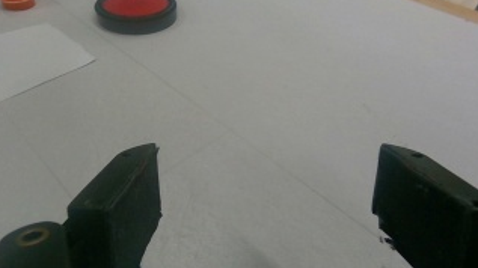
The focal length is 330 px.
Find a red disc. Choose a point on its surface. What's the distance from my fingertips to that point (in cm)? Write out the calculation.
Where the fingertips would meet: at (263, 172), depth ≈ 11.2 cm
Red disc: at (128, 3), depth ≈ 28.1 cm
Ahead = object depth - fingertip depth = 28.1 - 11.2 = 16.9 cm
Right of the fingertips ≈ -10.2 cm
Down from the fingertips ≈ -13.3 cm
Distance = √(ahead² + right² + down²) = √(16.9² + (-10.2)² + (-13.3)²) = 23.8 cm
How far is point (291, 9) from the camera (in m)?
0.32
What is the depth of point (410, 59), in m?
0.27
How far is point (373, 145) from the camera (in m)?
0.20
